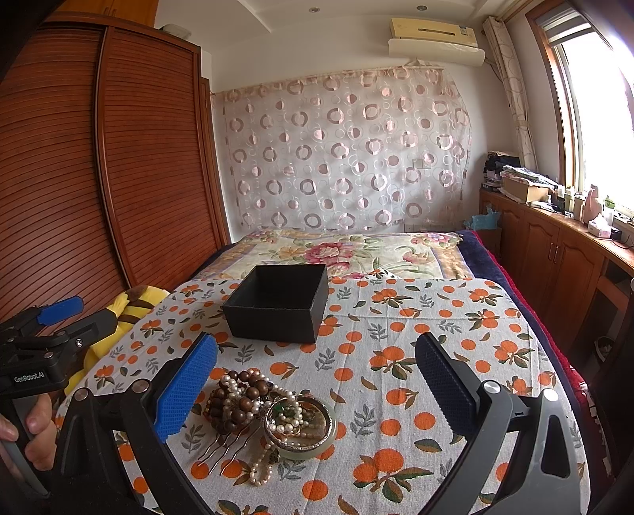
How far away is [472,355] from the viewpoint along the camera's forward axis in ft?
0.802

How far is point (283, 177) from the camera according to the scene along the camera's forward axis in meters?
2.150

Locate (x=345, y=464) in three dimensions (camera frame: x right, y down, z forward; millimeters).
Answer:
(26, 171, 160)

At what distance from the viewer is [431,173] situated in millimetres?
1844

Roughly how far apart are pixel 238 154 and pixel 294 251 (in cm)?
141.2

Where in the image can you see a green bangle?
(300, 430)

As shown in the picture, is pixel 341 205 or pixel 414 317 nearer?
pixel 414 317

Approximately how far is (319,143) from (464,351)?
2.081m

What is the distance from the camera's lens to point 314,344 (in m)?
0.311

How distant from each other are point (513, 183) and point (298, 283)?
5.887ft

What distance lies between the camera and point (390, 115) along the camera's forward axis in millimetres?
1717

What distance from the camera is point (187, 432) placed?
0.190 metres

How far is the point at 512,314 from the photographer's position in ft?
0.945

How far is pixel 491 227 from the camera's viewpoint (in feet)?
4.953

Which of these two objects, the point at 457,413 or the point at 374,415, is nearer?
the point at 457,413

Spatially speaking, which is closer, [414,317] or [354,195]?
[414,317]

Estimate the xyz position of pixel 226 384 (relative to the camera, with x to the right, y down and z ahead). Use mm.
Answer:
(-95, 126, 228)

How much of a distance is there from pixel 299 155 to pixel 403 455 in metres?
2.220
